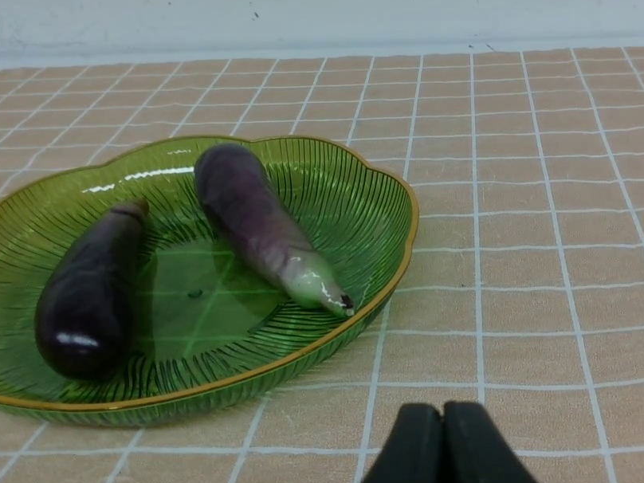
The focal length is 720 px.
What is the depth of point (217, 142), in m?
0.478
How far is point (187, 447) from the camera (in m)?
0.307
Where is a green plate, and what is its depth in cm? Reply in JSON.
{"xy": [227, 337], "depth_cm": 36.6}
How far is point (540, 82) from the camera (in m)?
0.643
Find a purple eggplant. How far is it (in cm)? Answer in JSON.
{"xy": [241, 203], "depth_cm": 39.4}
